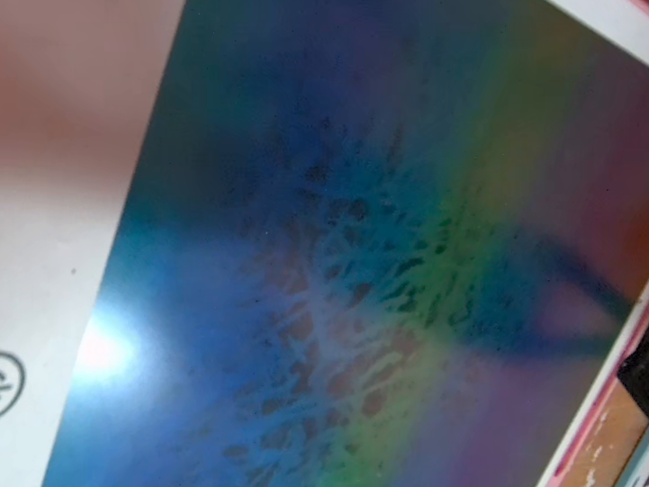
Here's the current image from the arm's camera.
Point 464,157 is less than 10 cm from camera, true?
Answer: no
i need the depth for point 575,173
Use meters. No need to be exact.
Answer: 0.20 m
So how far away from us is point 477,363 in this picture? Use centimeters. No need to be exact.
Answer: 21 cm
